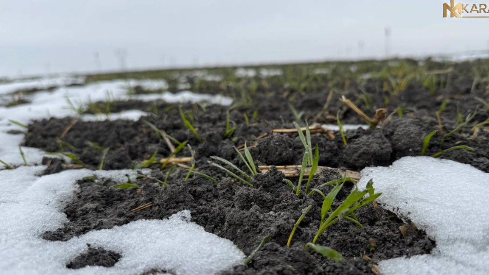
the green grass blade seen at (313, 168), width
0.6 cm
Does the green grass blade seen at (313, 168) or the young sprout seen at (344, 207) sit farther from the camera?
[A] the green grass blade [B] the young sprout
[A] the green grass blade
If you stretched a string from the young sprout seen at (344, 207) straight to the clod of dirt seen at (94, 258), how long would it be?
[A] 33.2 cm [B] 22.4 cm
[B] 22.4 cm
